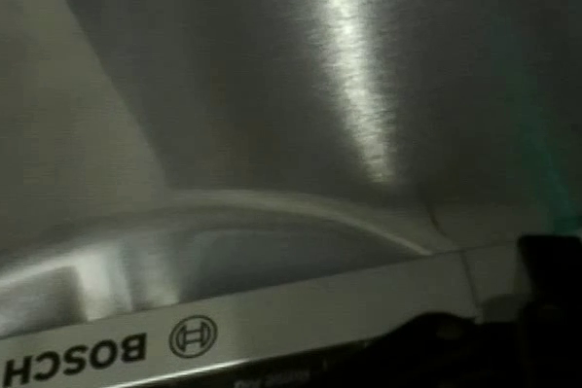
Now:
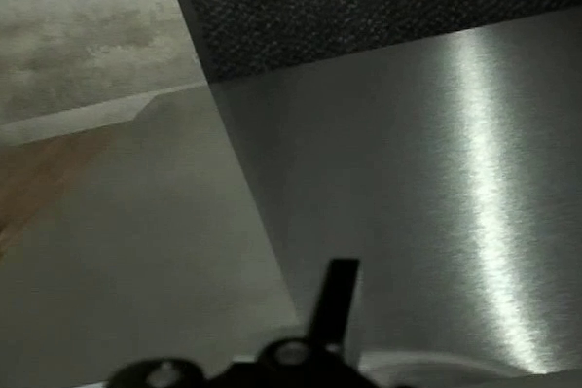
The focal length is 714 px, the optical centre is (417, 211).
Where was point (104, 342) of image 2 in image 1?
out of view
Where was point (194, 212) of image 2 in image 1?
out of view
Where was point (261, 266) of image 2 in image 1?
out of view
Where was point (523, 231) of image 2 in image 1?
out of view
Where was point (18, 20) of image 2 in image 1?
out of view
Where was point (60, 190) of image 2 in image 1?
out of view
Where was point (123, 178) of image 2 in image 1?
out of view
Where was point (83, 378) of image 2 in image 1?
out of view
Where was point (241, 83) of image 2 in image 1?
out of view
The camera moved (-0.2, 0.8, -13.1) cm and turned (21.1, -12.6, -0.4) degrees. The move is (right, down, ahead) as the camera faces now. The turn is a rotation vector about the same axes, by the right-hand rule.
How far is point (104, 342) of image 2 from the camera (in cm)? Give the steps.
Match in image 1: out of view, so can't triangulate
Depth ≈ 41.1 cm
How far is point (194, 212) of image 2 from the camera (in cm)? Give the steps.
Match in image 1: out of view, so can't triangulate
Depth ≈ 55.4 cm
